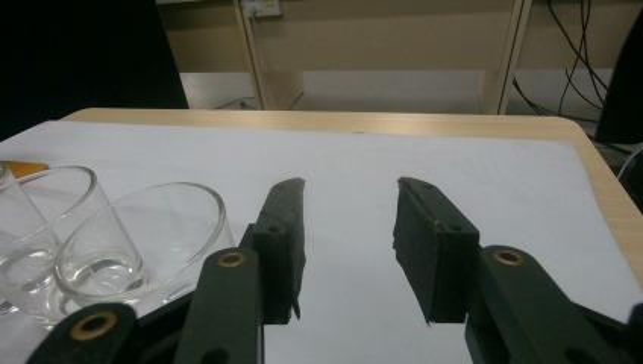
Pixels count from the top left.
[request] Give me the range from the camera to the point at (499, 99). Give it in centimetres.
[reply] That's 150.0 centimetres.
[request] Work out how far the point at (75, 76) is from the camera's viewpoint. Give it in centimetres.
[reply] Approximately 122.9 centimetres.
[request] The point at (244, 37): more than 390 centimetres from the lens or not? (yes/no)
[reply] No.
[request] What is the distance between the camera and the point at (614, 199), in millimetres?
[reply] Maybe 276 millimetres.
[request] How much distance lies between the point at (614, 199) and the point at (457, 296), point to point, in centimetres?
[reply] Around 29.6 centimetres.
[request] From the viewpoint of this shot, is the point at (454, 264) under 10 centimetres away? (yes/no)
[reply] Yes.
